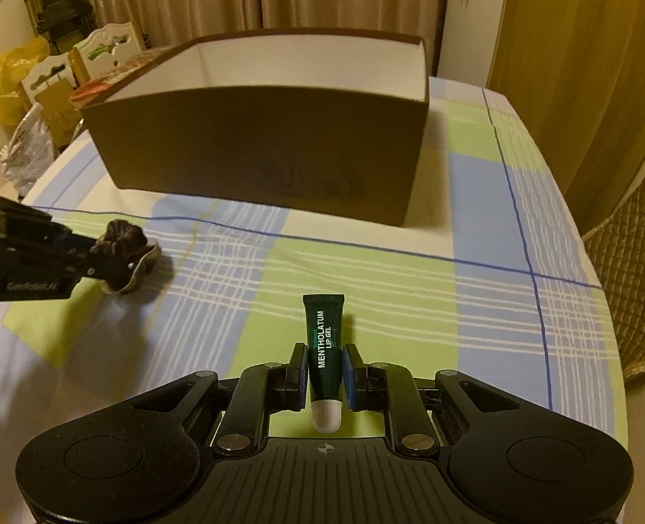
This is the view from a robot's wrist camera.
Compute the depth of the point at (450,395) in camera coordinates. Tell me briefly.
I'd say 7.2 centimeters.
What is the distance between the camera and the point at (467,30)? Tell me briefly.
It's about 63.6 centimeters away.
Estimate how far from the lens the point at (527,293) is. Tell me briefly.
Roughly 21.5 centimeters.
